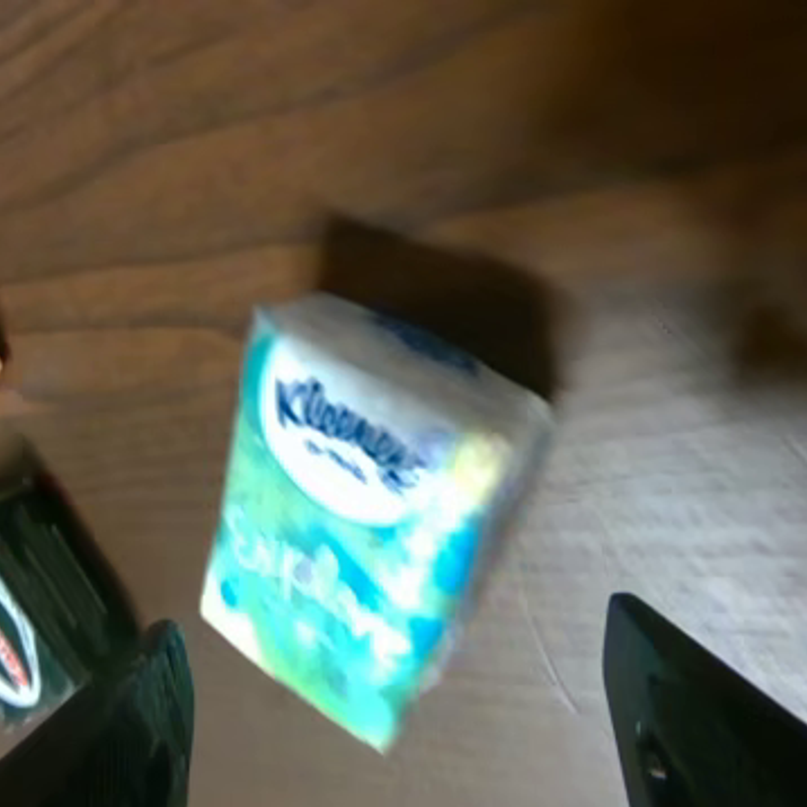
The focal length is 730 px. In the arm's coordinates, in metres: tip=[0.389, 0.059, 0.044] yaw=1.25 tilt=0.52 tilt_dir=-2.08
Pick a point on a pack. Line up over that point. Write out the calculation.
Pack: pixel (373, 542)
Where the gripper would land: (458, 574)
Offset right in the image ≈ -0.015 m
Offset up in the image ≈ 0.003 m
Image right, in the arm's axes = (cos(yaw), sin(yaw)) = (cos(1.25), sin(1.25)) = (0.315, 0.949)
Image up, in the arm's axes = (-sin(yaw), cos(yaw)) = (-0.949, 0.315)
Move = offset right × image right + offset up × image up = -0.015 × (0.315, 0.949) + 0.003 × (-0.949, 0.315) = (-0.008, -0.013) m
Target = tip + move = (0.389, 0.059) + (-0.008, -0.013) = (0.381, 0.046) m
Distance to move = √((-0.008)² + (-0.013)²) = 0.015 m
Already lined up (within 0.02 m)? 0.015 < 0.02, so yes
